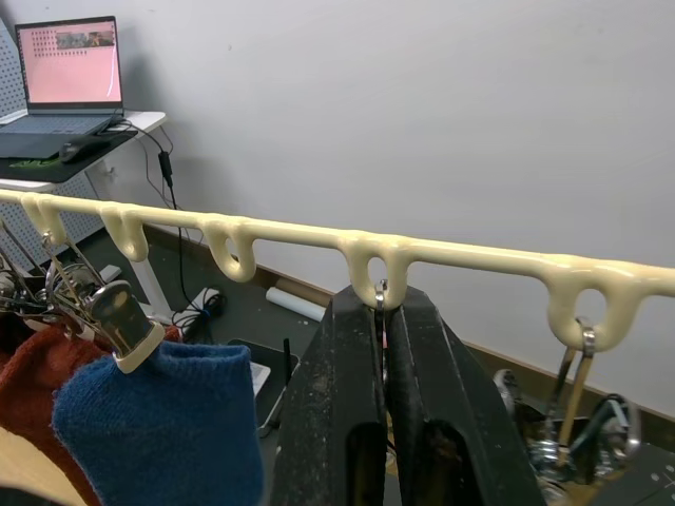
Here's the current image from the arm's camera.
**Question:** How far is point column 278, row 482 from me, looking through this camera?
a: 2.2 in
b: 4.6 in
**Answer:** a

**Question:** Work out how far point column 416, row 393 is from the camera's viewpoint.
a: 10.2 in
b: 2.5 in
c: 6.4 in
d: 4.0 in
**Answer:** b

**Question:** How far back from the lens is point column 51, row 232?
a: 2.5 in
b: 4.9 in
**Answer:** b

